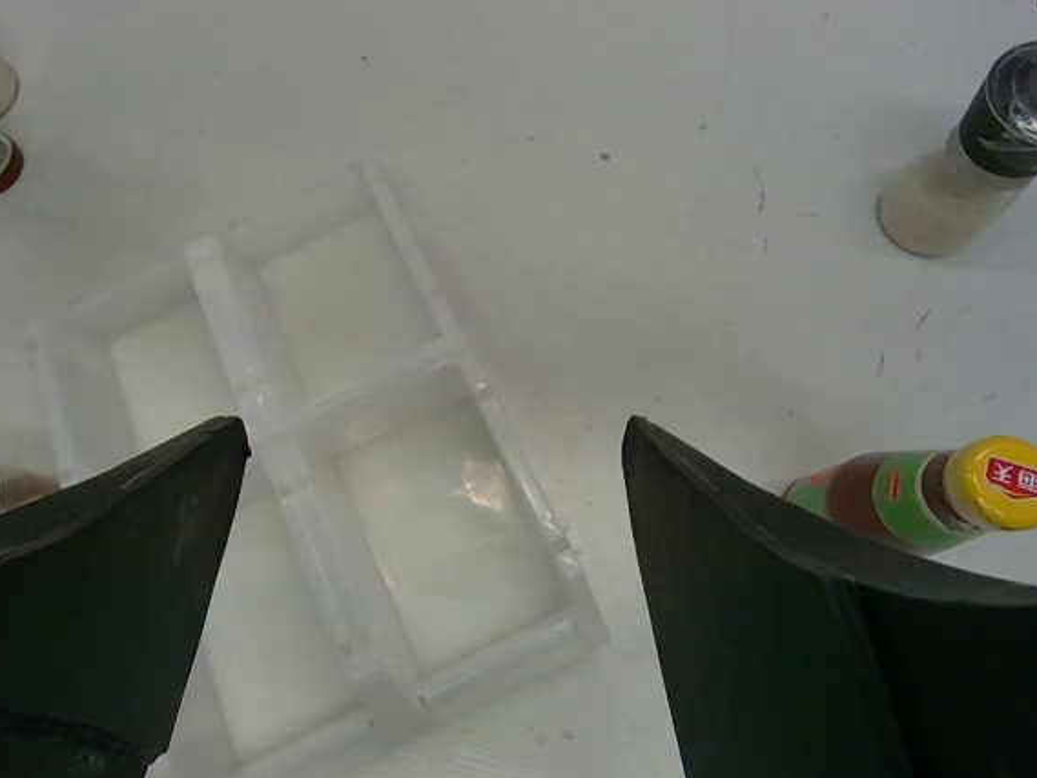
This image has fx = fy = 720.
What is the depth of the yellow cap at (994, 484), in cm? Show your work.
Actual size ≈ 3.0 cm
Edges: (994, 438), (994, 525)
Apparent size = 525 − 438 = 87 px
Distance = focal length × actual size ÷ apparent size = 720 × 3.0 ÷ 87 = 24.8 cm
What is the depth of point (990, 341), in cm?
44.3
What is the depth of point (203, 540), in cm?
12.8
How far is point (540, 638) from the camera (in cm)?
38.3
